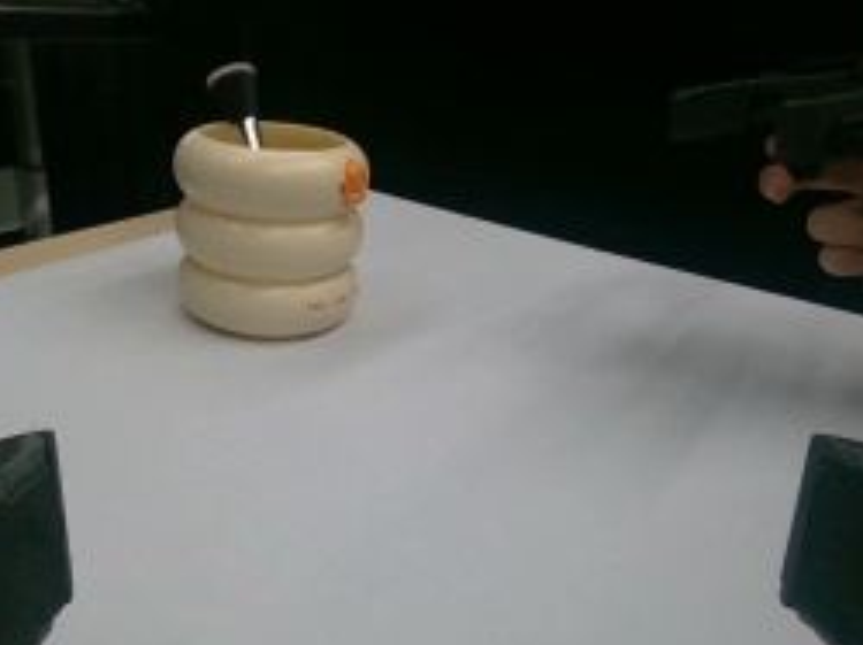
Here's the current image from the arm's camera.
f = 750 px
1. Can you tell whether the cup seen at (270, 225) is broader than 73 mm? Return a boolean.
true
